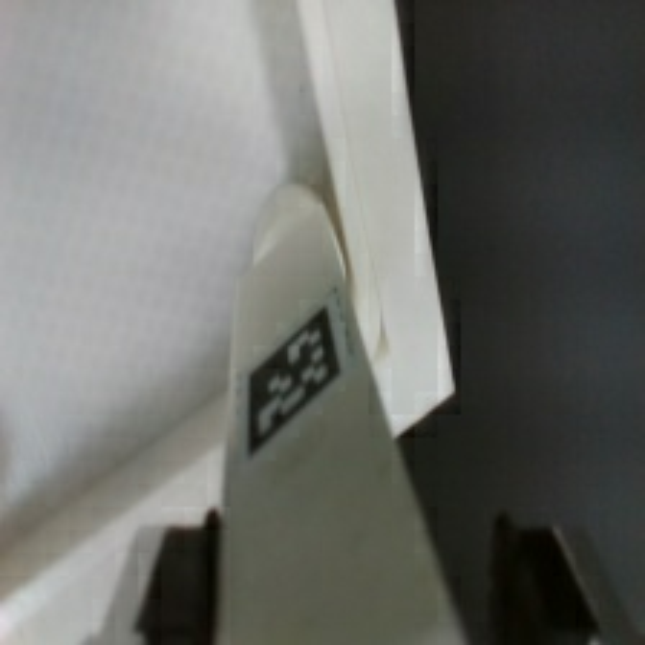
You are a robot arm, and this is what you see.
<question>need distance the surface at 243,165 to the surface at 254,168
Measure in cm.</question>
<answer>Approximately 0.4 cm</answer>
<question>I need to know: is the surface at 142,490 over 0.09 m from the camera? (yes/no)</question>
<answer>Yes</answer>
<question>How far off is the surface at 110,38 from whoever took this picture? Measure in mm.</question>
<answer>Approximately 157 mm</answer>
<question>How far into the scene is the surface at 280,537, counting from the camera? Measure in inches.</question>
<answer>Approximately 3.2 in</answer>
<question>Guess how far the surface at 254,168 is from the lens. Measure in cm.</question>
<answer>Approximately 17.2 cm</answer>
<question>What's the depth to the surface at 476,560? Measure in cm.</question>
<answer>Approximately 22.7 cm</answer>
